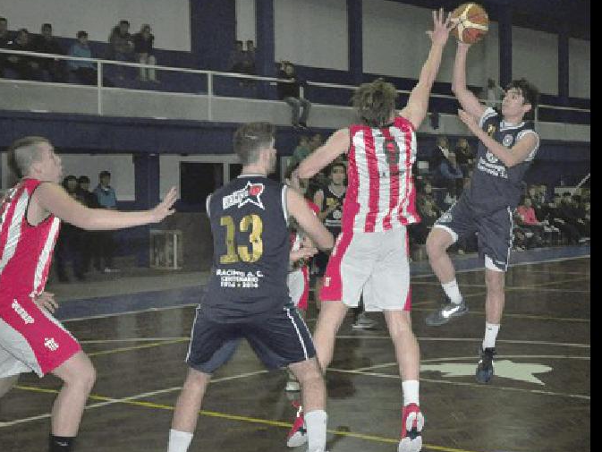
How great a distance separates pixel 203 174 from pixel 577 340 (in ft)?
51.2

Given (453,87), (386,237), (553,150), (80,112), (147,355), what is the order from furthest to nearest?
(553,150) > (80,112) > (147,355) > (453,87) > (386,237)

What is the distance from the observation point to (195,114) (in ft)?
67.7

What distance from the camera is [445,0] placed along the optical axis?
1261 inches

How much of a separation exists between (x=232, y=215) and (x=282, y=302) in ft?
1.80

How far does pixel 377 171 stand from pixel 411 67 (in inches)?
1071

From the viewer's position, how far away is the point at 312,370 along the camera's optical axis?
213 inches

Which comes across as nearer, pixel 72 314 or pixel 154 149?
pixel 72 314

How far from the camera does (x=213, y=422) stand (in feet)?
23.3

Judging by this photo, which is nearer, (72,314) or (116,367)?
(116,367)

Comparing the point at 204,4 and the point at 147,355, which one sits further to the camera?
the point at 204,4

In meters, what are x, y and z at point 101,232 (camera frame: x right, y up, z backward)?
(-3.89, -0.12, -19.01)

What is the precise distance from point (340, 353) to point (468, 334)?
7.11 feet

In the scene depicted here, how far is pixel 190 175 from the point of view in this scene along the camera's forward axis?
2531 centimetres

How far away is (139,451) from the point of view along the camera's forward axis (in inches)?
249

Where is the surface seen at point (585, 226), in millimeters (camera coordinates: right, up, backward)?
(8342, 0, -28810)

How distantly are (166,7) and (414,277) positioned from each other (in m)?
10.4

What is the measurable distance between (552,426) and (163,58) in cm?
1963

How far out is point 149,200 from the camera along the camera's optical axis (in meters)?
21.6

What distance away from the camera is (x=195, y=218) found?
23.2 m

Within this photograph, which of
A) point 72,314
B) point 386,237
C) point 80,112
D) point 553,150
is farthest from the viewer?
point 553,150

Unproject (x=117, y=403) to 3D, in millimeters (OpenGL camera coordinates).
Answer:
(-1480, -1430, -7862)

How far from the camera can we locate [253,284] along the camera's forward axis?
5227 millimetres
